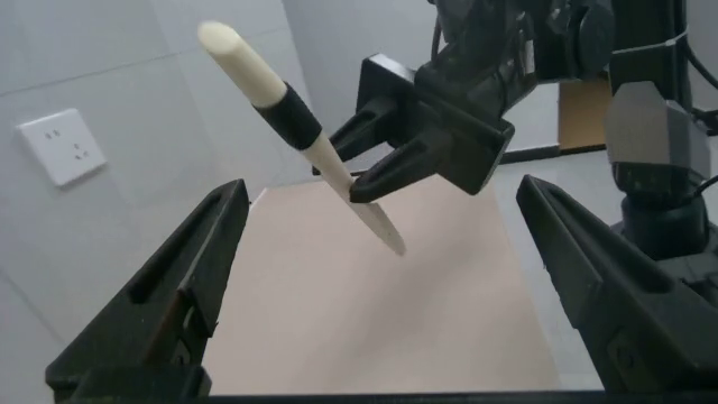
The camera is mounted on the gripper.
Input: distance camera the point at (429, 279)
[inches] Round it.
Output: The point at (429, 279) sits about 23 inches away.
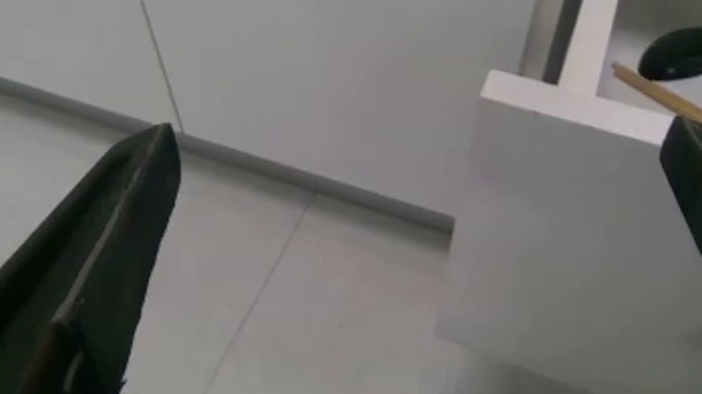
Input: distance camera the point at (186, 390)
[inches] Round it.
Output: The point at (186, 390) sits about 30 inches away.
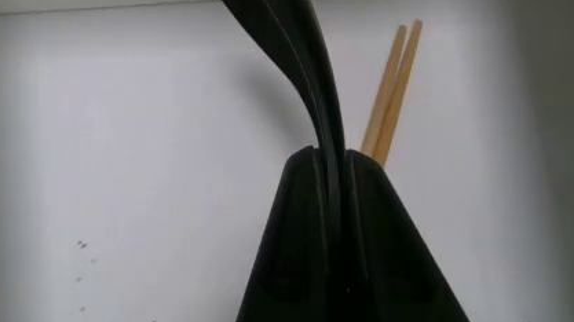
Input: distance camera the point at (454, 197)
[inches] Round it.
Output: The point at (454, 197) sits about 9 inches away.
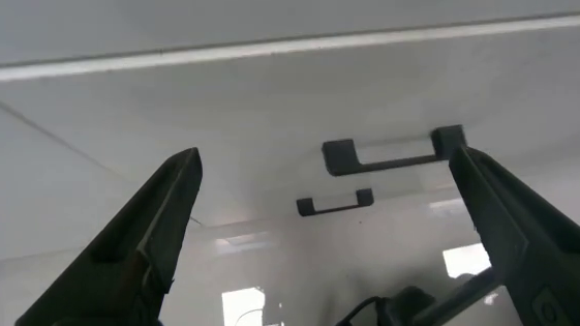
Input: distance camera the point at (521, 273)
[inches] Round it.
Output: The point at (521, 273) sits about 3 inches away.
